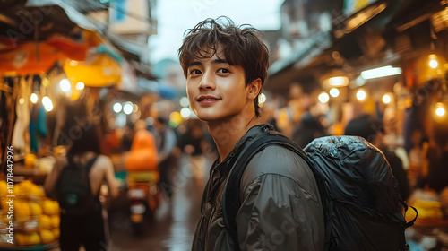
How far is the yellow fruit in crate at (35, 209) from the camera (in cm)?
348.1
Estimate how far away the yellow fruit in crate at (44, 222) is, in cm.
357.2
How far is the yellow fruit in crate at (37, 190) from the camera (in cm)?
356.4
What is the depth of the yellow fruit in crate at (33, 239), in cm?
338.7
